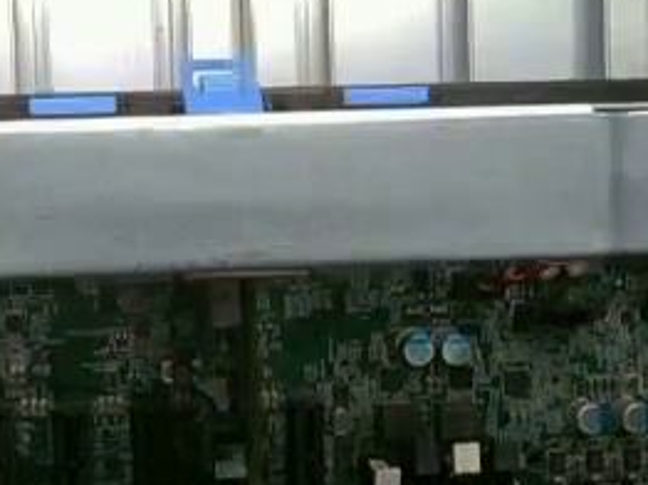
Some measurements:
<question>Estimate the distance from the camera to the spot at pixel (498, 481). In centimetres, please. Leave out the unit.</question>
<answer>26.1</answer>
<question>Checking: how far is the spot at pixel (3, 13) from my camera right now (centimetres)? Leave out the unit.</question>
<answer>26.0</answer>
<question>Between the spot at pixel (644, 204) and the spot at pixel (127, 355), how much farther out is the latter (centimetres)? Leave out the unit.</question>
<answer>13.9</answer>
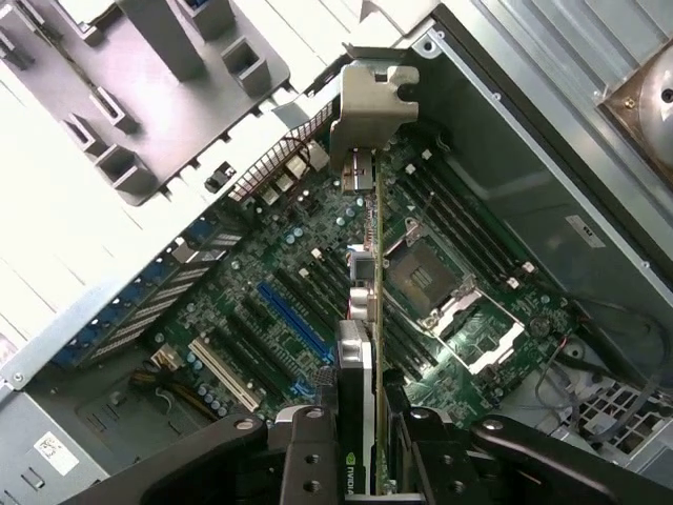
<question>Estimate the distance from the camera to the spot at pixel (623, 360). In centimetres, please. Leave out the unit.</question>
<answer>40.0</answer>
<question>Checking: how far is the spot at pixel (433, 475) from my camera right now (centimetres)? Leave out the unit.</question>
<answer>7.9</answer>
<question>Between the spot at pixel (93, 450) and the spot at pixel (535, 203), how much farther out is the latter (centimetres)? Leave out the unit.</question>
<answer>6.6</answer>
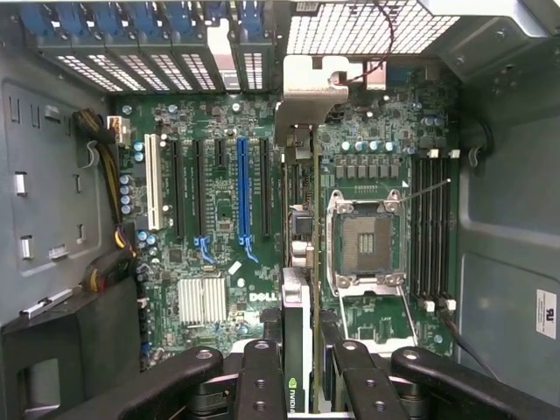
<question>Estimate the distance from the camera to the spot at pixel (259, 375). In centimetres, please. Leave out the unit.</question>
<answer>8.8</answer>
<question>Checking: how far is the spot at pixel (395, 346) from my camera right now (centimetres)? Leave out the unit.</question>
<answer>28.8</answer>
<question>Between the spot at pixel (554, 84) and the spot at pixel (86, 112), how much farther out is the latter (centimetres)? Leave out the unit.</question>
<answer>3.3</answer>
